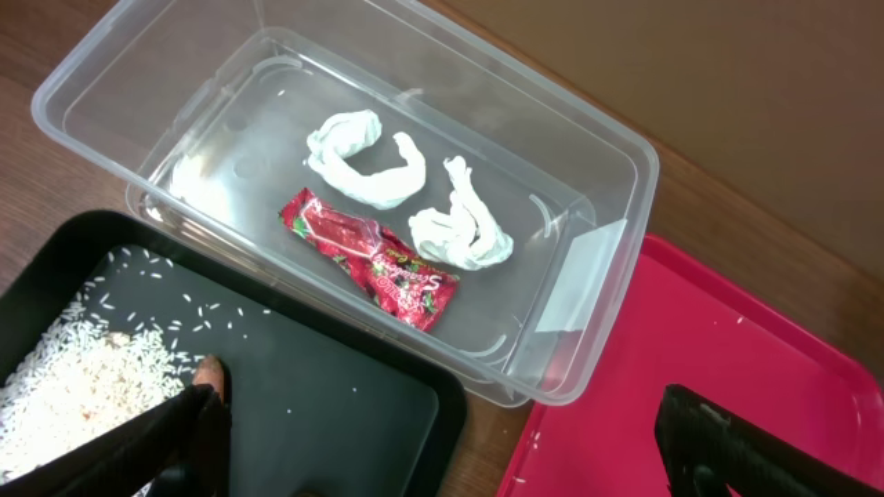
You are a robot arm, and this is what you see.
Centering the tool tip on the black tray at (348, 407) calls for a sideways translation of 0.064 meters left.
Looking down the gripper's axis, the fingertips are behind the red wrapper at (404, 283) by 0.208 meters.
The distance from the camera to the black tray is 0.306 meters.
